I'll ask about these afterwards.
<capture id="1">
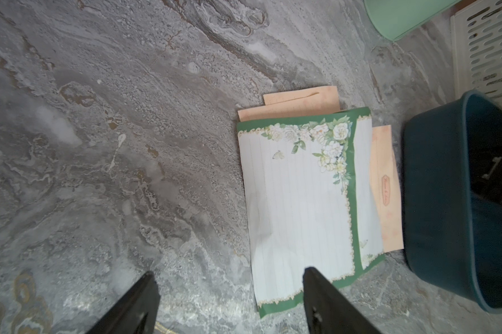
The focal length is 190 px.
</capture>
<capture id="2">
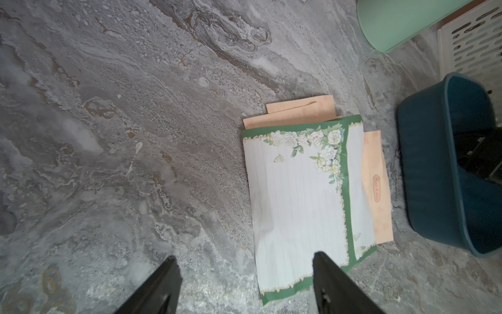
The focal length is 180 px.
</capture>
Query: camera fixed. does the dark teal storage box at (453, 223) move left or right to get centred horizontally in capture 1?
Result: Left.
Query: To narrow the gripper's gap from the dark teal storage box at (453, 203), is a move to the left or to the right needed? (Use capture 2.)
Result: Right.
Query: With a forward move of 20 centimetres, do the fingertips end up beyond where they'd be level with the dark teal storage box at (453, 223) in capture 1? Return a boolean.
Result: True
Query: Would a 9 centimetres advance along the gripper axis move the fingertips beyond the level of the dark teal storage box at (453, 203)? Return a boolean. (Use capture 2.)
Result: False
